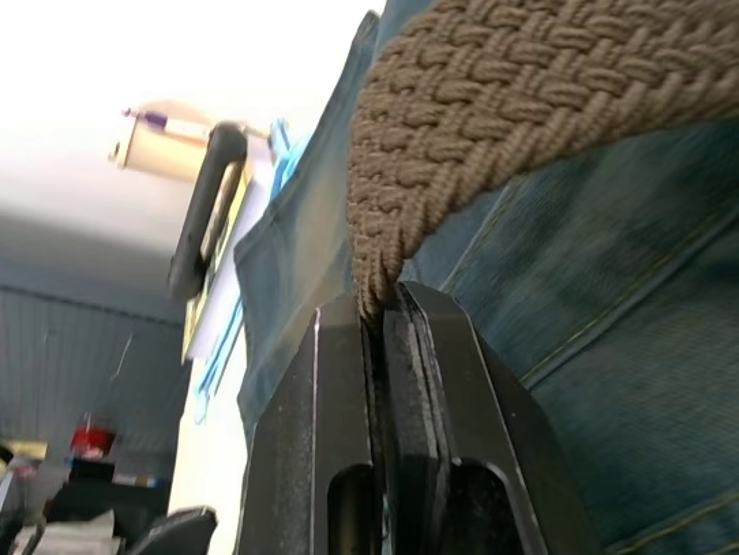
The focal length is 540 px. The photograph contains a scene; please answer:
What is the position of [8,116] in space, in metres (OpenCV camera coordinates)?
(-0.561, -0.250, 0.802)

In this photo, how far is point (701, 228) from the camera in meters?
0.105

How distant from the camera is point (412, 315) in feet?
0.252

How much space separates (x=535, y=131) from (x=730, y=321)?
60mm

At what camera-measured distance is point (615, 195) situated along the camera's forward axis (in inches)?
4.95

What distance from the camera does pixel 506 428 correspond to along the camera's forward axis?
61 millimetres

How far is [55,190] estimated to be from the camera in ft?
2.999

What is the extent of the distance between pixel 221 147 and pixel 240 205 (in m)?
0.075

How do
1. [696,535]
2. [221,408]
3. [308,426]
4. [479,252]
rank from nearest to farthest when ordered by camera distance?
[308,426], [696,535], [479,252], [221,408]

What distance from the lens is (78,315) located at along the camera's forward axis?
968mm

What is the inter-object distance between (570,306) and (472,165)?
76 millimetres

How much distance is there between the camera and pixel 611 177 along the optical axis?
0.127 m

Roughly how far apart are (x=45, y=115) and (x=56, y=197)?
0.563 ft

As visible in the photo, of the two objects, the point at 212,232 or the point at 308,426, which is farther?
the point at 212,232

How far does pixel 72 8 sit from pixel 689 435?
0.831 m

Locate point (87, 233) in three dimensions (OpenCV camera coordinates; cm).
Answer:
(-53.8, -8.4, 99.6)

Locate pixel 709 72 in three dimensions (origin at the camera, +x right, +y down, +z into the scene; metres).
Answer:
(0.042, -0.025, 0.065)

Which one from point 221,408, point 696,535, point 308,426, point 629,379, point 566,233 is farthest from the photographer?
point 221,408

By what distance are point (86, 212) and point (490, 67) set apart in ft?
3.405

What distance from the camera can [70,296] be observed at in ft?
3.078

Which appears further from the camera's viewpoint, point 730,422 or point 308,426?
point 730,422

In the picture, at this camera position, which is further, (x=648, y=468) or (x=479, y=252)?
(x=479, y=252)

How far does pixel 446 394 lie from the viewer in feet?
0.206
